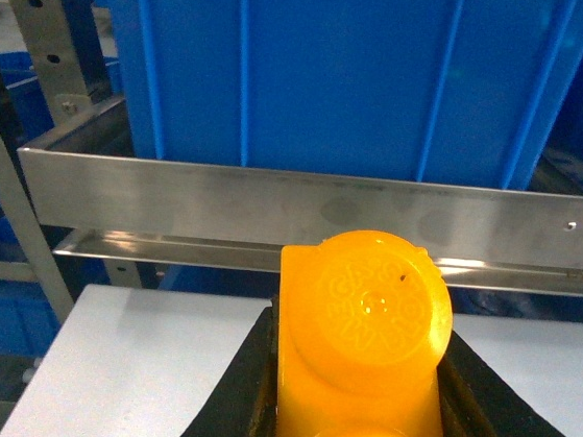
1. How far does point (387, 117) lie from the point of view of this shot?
29.9 centimeters.
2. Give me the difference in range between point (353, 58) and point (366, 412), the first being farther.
21.2 centimeters.
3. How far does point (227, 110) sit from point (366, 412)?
26.7 centimeters.
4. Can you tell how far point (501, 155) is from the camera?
30.7 centimeters.
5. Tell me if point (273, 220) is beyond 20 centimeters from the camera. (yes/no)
Yes.
